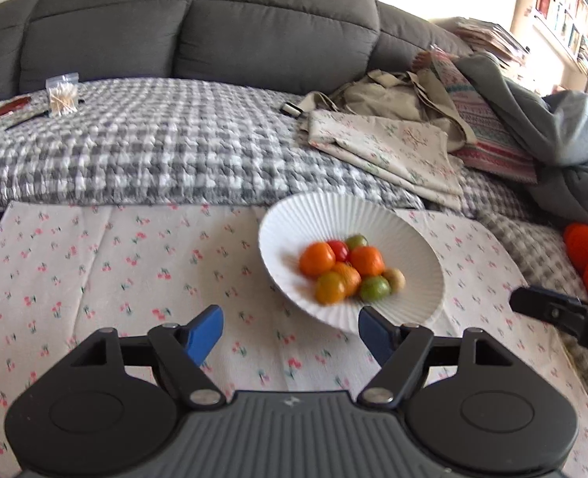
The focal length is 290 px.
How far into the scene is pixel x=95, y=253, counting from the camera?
0.277 m.
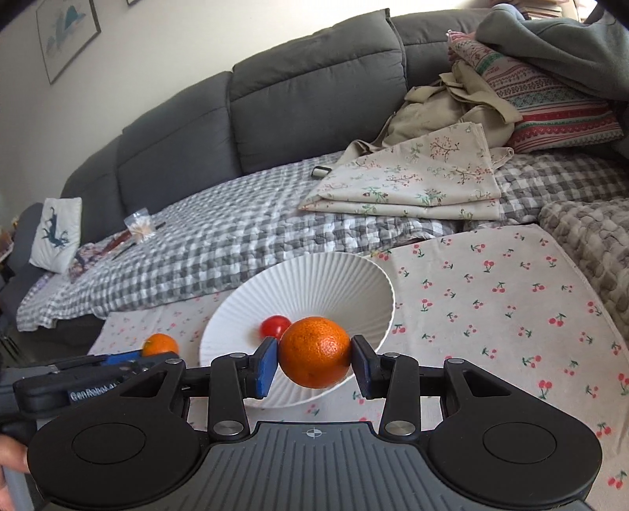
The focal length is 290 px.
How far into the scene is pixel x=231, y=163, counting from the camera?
0.921 m.
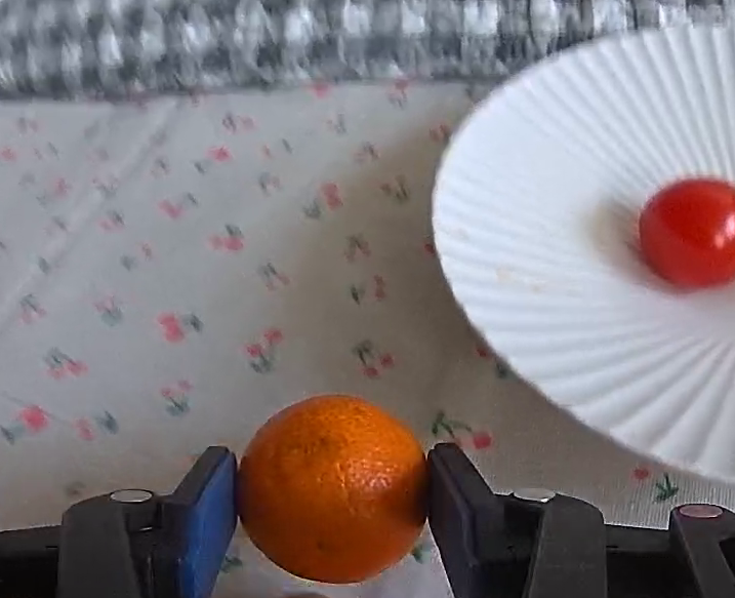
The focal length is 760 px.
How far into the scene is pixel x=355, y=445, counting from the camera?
0.128 m.
